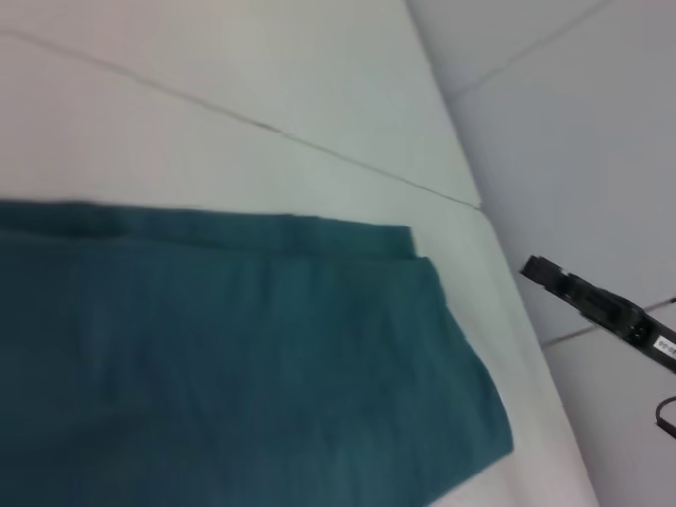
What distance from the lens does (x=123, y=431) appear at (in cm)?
30.1

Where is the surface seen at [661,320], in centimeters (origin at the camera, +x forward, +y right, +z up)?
(79.9, 40.6, -7.7)

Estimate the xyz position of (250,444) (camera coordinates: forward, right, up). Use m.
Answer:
(0.361, -0.045, -0.104)

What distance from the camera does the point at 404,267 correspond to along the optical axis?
0.613 m

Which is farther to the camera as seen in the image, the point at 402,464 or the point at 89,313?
the point at 402,464

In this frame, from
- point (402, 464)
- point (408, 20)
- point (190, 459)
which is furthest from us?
point (408, 20)

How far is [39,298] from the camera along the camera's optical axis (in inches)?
11.61

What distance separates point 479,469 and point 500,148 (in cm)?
51.9

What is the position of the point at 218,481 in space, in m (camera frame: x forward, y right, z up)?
(0.334, -0.058, -0.115)

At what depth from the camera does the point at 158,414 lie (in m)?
0.322

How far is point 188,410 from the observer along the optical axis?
0.338 meters

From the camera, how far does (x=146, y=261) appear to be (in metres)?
0.347

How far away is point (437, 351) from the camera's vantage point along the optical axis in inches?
23.25

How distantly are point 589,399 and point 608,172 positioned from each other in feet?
0.979

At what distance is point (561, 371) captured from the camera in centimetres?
87.5

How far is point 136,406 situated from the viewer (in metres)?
0.313

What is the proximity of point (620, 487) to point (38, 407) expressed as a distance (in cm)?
77.5

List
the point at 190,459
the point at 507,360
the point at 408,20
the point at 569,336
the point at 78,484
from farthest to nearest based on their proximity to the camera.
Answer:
the point at 408,20
the point at 569,336
the point at 507,360
the point at 190,459
the point at 78,484

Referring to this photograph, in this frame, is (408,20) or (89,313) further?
(408,20)

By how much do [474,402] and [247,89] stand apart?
0.350m

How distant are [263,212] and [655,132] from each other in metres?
0.579

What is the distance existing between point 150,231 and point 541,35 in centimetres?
73.1

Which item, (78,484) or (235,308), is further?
(235,308)
